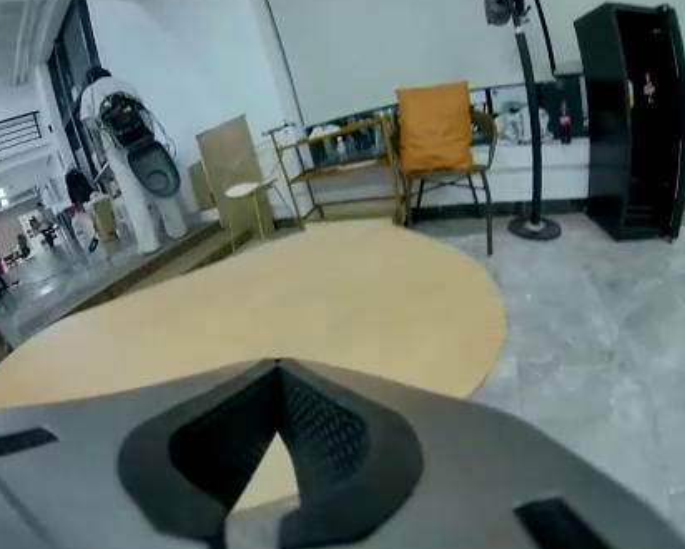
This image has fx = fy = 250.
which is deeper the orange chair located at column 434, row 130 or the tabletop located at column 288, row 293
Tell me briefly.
It's the orange chair.

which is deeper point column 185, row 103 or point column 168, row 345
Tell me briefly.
It's point column 185, row 103.

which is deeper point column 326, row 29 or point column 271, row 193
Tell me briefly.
It's point column 271, row 193.

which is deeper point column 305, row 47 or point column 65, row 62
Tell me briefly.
It's point column 65, row 62.

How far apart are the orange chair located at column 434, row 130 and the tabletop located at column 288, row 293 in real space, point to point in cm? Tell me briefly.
approx 124 cm

